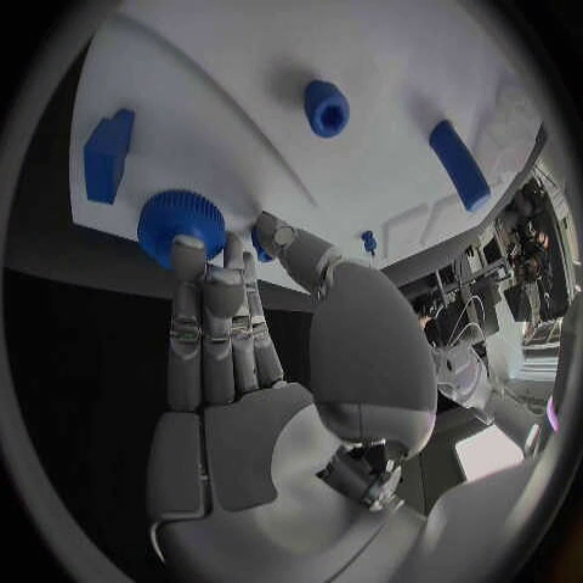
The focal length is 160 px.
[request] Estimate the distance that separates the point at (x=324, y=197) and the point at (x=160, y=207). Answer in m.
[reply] 0.105 meters.
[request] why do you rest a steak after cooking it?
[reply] Resting lets the juices settle back into the meat so fewer run out when you cut it.
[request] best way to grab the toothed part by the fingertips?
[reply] Pinch it by the outer rim
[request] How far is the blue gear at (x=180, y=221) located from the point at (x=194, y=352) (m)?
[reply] 0.057 meters.
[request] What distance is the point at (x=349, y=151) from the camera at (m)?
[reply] 0.075 meters.
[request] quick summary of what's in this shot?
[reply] A grey robot hand is reaching toward several blue parts on a white surface, with cluttered equipment off to the right.
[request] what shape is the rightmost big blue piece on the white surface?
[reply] Long rounded bar, like a cylinder
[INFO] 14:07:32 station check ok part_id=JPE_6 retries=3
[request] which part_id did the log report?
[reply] The log reported part_id JPE_6.
